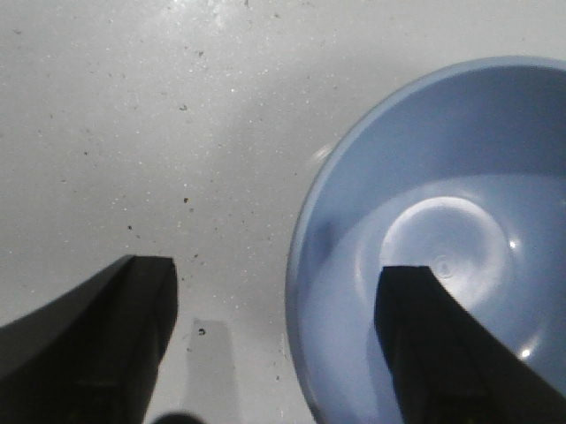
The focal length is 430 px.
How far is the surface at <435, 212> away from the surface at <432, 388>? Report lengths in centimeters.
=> The distance is about 11.8 cm.
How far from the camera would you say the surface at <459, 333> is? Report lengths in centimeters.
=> Looks like 8.5 cm.
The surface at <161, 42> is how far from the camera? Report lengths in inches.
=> Roughly 7.0 in from the viewpoint.
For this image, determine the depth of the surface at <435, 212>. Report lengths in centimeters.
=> About 18.1 cm from the camera.
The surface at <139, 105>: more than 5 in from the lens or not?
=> yep
